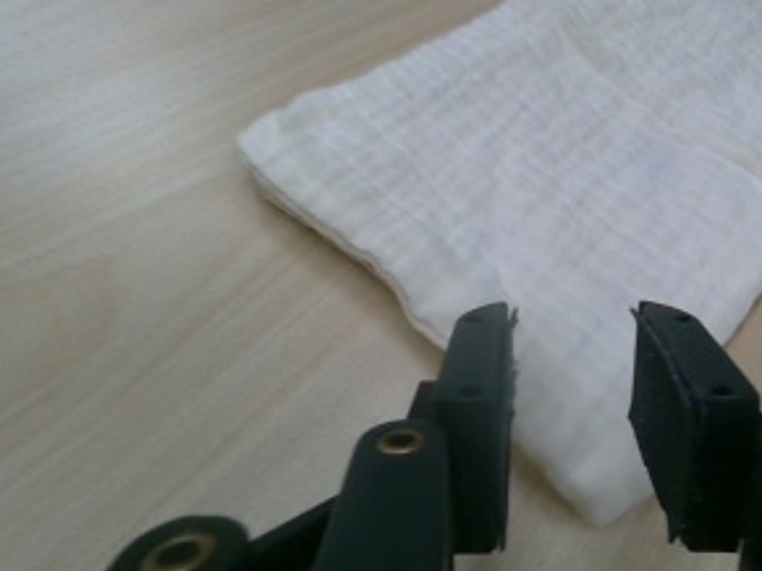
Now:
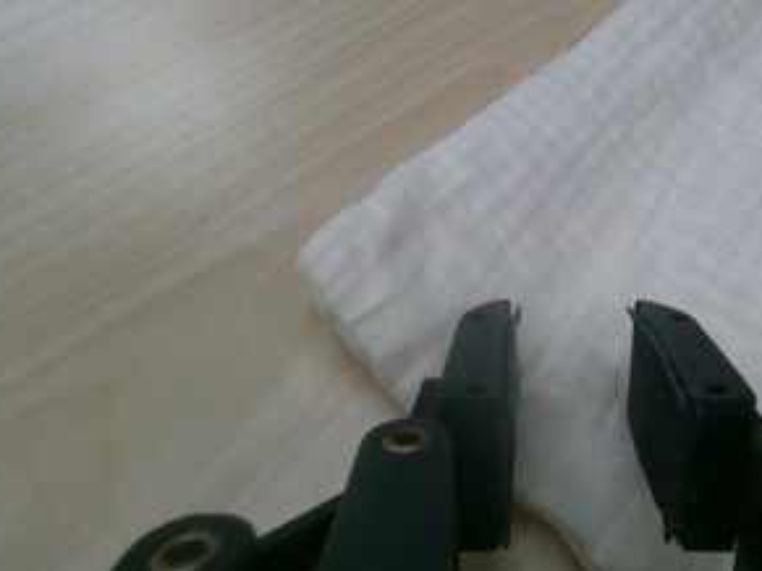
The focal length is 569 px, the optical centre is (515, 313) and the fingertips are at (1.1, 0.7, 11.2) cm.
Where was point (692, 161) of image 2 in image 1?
[541, 98]
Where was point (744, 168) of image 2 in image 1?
[577, 114]
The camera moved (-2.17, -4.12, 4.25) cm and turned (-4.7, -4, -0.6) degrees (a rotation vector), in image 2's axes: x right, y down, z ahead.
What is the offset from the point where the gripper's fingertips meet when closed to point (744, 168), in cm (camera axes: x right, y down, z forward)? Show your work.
In image 1: (577, 114)
Lens distortion: small
With the camera's turn undone = (577, 114) rotated by (4.7, 4, 0.6) degrees = (623, 58)
Disparity in x = 623 - 744 = -121 px
Pixels from centre = 623 - 515 = 108 px
Depth = (focal length · move right - pixels from centre · move ahead) / disparity = (569 · (-2.17) - 108 · 4.25) / (-121) = (-1234.73 - 459) / (-121) = -1693.73 / (-121) = 14.0 cm
Right of the camera = (x - centre x) · depth / focal length = (744 - 515) · 14.0 / 569 = 5.6 cm
Down from the camera = (y - centre y) · depth / focal length = (168 - 313) · 14.0 / 569 = -3.6 cm
From the fingertips = (right, down, depth) - fingertips = (5.6, -3.6, 14.0) - (1.1, 0.7, 11.2) = (4.5, -4.3, 2.8) cm
Between the fingers? no
